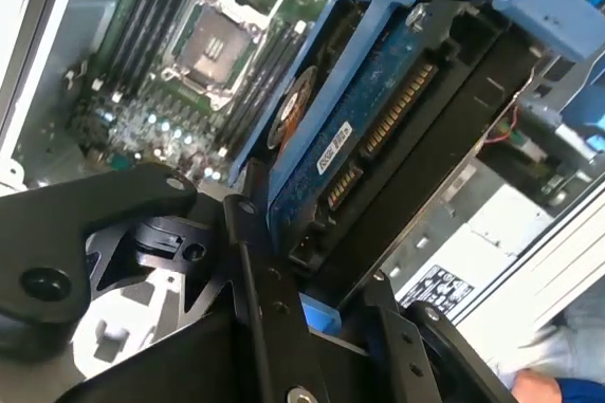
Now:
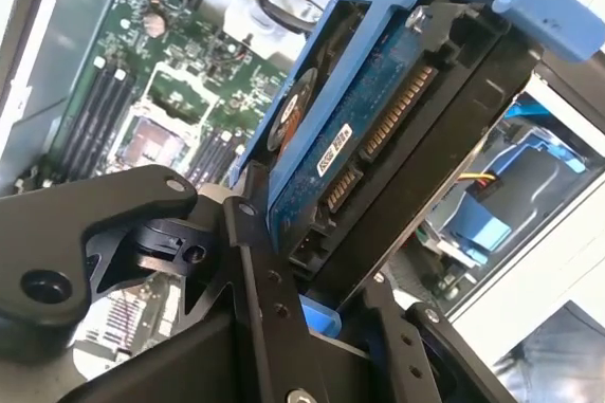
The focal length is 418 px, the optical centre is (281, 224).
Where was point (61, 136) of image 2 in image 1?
[114, 30]
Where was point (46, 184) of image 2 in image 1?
[95, 87]
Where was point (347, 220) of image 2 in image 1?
moved
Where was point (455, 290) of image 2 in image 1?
[562, 194]
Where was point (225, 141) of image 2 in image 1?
[296, 36]
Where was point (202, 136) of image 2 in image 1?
[271, 32]
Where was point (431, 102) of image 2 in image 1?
moved
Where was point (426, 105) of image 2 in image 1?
moved
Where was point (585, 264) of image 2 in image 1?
out of view
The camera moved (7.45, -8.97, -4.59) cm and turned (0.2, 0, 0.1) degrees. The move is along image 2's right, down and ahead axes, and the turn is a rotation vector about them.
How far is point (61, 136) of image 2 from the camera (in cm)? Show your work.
Same point in image 1: (114, 30)
Lens distortion: small
Without the rotation = (114, 30) rotated by (-0.2, 0, -0.1) degrees = (114, 32)
Disparity in y = 32 - 136 = -104 px
Pixels from centre = 32 - 224 = -192 px
Depth = (focal length * move down - pixels from centre * move ahead) / disparity = (418 * (-8.97) - (-192) * (-4.59)) / (-104) = (-3749.46 - 881.28) / (-104) = -4630.74 / (-104) = 44.5 cm
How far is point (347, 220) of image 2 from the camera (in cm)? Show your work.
Same point in image 1: it moved, so can't triangulate
Depth by eye ≈ 10.2 cm
